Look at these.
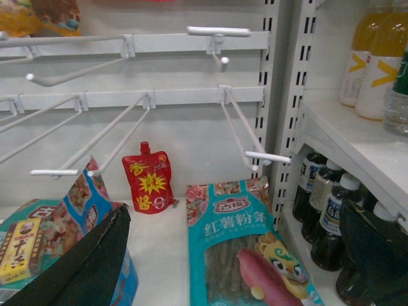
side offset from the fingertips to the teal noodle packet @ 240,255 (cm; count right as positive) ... 4.4
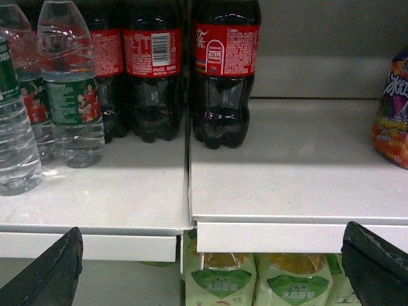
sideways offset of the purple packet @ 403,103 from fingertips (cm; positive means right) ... 25.5
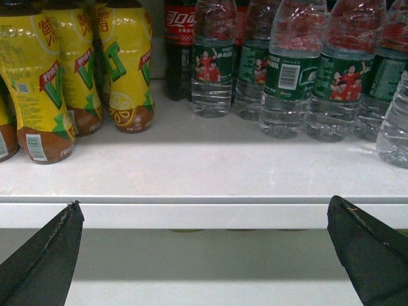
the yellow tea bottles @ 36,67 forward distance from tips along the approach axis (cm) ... 23.5
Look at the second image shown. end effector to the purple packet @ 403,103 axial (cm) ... 29.1
